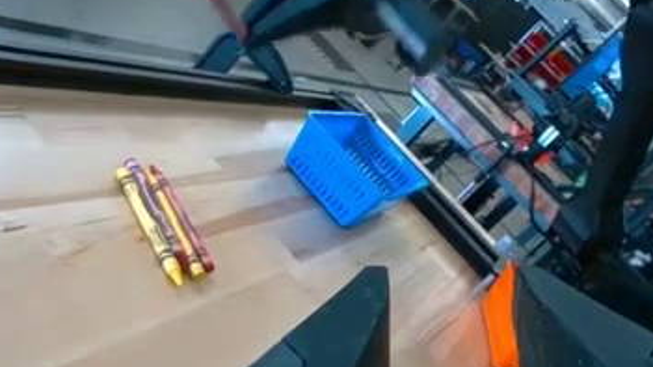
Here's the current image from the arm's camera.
If a hook dragged the yellow crayon at pixel (x=125, y=179) horizontally until it reached the nearer side edge of the picture, would it move right or left?
left

Were the yellow crayon at pixel (x=125, y=179) dragged directly toward the gripper, would it drift left or right in this view?
right

